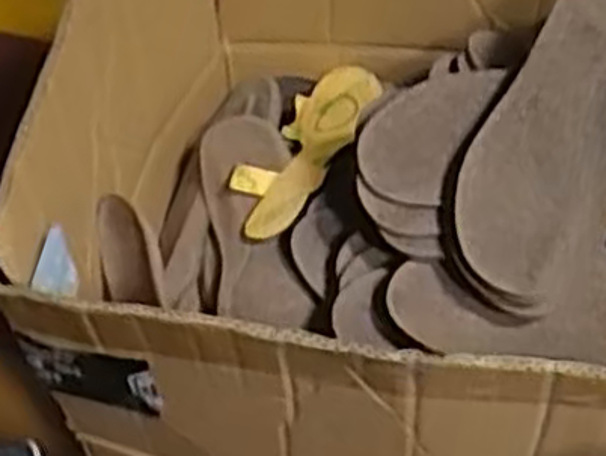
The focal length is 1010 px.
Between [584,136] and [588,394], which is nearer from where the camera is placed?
[588,394]

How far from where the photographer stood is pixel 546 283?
0.584 m

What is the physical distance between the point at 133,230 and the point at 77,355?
5.64 inches

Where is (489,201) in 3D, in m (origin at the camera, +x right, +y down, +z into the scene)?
(0.115, -0.016, 0.614)

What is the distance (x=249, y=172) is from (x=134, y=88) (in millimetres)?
102

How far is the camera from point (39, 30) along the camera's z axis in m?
1.243

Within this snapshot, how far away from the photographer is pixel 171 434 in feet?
1.919

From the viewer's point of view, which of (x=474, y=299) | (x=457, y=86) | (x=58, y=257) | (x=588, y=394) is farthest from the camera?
(x=457, y=86)

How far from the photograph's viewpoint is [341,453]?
1.780ft

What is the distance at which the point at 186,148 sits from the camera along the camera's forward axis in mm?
850

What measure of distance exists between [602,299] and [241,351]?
0.821 feet

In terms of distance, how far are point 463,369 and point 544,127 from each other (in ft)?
0.818

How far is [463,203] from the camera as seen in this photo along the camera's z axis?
2.031 feet

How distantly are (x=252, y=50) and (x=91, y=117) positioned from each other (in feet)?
0.696

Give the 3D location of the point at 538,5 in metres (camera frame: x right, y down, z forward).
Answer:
(0.193, -0.182, 0.811)

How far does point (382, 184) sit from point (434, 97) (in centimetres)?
8.6

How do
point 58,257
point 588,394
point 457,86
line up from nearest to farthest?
point 588,394 → point 58,257 → point 457,86

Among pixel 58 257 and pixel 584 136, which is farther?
pixel 584 136

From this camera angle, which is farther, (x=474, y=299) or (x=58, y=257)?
(x=474, y=299)

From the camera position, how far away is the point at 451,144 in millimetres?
664

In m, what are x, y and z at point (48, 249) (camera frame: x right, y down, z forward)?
(-0.134, 0.012, 0.555)

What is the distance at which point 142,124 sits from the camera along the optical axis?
0.768 metres

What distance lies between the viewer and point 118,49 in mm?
710
